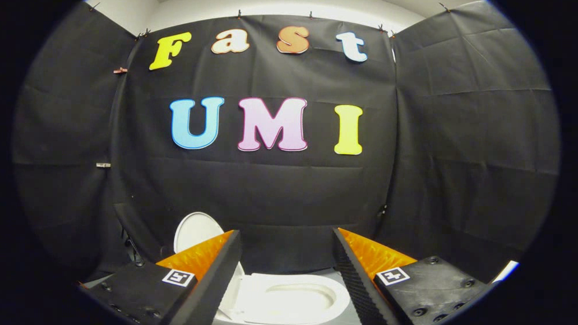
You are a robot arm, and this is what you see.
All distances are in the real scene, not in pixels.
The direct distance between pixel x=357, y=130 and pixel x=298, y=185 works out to 48.0cm.
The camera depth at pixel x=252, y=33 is 87.2cm.
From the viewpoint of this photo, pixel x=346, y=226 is 107.2cm away.
